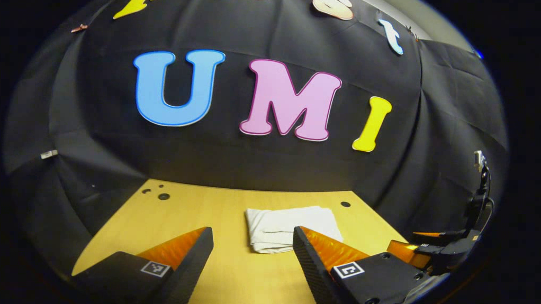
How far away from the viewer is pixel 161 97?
0.474m

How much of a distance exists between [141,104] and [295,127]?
1.948 feet

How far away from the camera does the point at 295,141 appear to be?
0.660m

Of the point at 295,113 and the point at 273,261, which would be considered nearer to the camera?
the point at 273,261

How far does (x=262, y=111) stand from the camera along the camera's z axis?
0.578 m

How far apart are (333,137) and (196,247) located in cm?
67.5

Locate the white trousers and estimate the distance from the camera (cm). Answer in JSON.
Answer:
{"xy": [287, 227], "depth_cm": 56.7}

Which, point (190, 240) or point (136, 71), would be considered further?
point (136, 71)

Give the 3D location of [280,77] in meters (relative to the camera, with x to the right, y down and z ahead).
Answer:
(0.040, -0.288, 0.526)

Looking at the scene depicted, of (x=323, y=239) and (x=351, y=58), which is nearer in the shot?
(x=323, y=239)

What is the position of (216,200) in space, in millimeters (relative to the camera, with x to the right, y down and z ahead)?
(-229, 237, 677)

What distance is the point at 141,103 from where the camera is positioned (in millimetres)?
463

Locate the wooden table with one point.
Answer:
[234, 288]

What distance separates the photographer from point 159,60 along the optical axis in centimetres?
40.7

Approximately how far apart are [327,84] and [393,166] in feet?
2.272

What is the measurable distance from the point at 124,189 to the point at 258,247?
2.444ft

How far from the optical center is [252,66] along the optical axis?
49.3cm

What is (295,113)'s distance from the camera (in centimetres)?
59.9

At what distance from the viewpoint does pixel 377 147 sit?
739 millimetres
